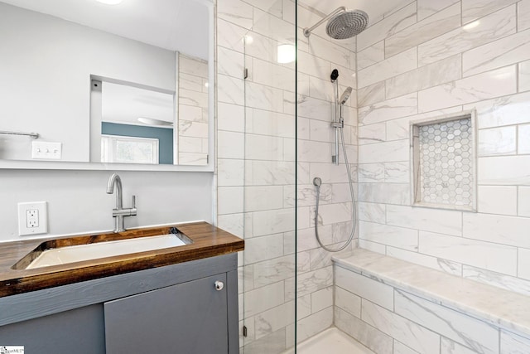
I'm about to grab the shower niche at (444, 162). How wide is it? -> about 0.35 m
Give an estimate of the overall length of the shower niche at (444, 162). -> about 0.49 m
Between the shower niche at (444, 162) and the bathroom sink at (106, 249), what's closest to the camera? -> the bathroom sink
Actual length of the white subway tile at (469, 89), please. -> about 0.49 m
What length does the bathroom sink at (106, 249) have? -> about 0.60 m
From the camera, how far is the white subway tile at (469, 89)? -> about 1.37 m
